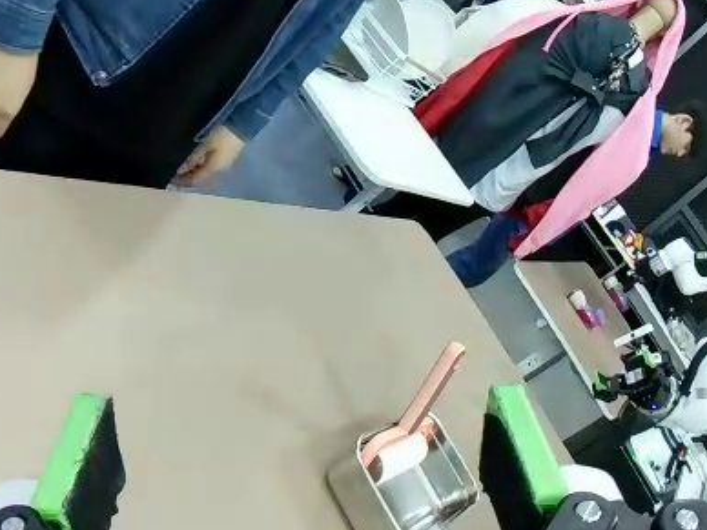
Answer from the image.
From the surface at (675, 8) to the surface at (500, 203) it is 86.8 cm.
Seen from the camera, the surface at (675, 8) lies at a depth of 182.1 cm.
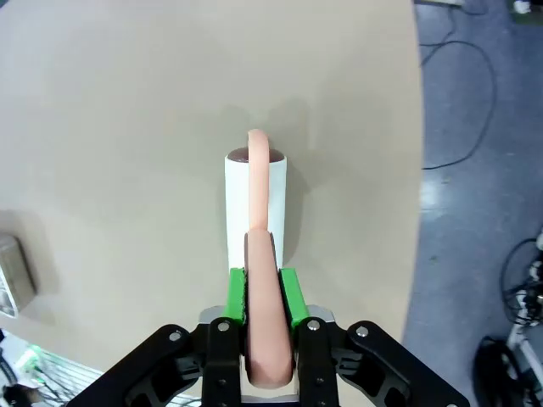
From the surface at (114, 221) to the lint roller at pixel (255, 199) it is 20.0 cm.
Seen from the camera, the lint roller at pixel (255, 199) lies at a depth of 18.4 cm.
